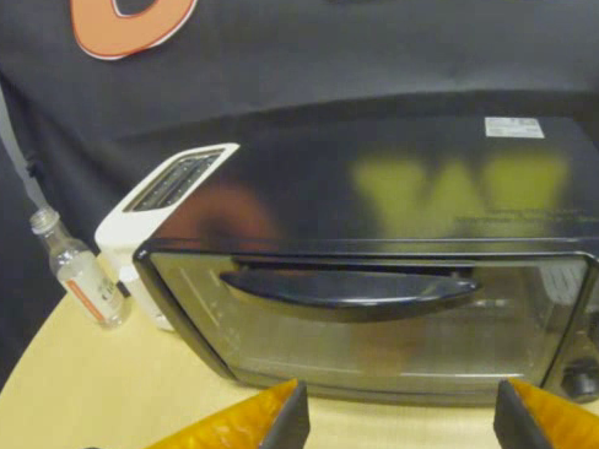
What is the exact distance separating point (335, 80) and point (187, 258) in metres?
0.390

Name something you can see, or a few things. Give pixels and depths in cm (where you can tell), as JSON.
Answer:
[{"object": "black toaster oven", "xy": [409, 261], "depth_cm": 18.8}, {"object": "white toaster", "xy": [163, 204], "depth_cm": 40.0}, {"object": "curved handle", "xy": [349, 288], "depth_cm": 19.7}, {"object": "small clear bottle", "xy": [81, 269]}]

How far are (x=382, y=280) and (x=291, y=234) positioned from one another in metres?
0.062

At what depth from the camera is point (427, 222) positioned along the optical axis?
0.673ft

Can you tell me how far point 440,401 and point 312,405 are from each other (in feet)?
0.391

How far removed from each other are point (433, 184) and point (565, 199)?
3.30 inches

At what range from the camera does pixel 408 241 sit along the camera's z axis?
7.73 inches

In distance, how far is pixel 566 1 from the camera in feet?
1.153

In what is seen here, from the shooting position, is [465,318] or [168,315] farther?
[168,315]

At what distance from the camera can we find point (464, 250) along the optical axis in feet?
0.586

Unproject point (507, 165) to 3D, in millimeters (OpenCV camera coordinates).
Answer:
(141, -49, 244)

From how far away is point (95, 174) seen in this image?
69.5 cm

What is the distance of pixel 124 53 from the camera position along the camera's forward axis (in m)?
0.559

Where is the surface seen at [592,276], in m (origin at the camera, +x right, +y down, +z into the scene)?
(0.142, 0.030, 0.155)

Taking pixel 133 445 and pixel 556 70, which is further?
pixel 556 70

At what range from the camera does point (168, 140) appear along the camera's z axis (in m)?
0.629

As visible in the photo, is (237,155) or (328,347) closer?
(328,347)

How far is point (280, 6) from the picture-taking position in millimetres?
478
